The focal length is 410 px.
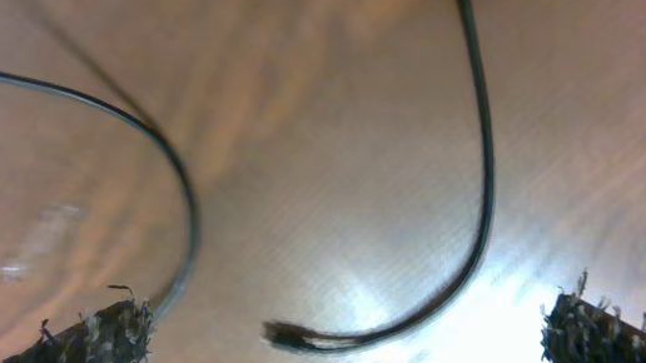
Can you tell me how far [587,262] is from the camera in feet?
0.647

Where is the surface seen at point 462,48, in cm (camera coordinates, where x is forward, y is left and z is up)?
(18.5, -6.4, 6.1)

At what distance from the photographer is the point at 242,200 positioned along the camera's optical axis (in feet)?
0.742

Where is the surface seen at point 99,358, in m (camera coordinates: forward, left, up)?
(0.079, 0.043, -0.034)

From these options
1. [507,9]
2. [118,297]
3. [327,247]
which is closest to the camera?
[507,9]

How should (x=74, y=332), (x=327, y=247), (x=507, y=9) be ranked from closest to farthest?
(x=74, y=332)
(x=507, y=9)
(x=327, y=247)

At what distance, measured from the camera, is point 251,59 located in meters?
0.206

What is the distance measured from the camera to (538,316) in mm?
209

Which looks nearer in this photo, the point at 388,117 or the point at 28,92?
the point at 388,117

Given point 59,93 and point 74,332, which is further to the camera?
point 59,93

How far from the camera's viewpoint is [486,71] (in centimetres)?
18.6

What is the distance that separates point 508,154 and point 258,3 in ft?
0.463

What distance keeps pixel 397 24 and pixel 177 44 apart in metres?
0.112

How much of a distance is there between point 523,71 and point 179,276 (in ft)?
0.715

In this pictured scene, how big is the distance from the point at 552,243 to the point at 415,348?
95 millimetres

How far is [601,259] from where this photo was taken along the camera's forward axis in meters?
0.196

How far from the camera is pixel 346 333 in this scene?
0.769 feet

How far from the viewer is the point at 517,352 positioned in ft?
0.710

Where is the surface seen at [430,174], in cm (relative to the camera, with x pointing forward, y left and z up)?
(20.3, -5.4, 0.3)

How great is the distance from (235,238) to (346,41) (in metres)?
0.122

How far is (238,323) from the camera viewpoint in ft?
0.812

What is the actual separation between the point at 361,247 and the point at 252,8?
13.3 centimetres
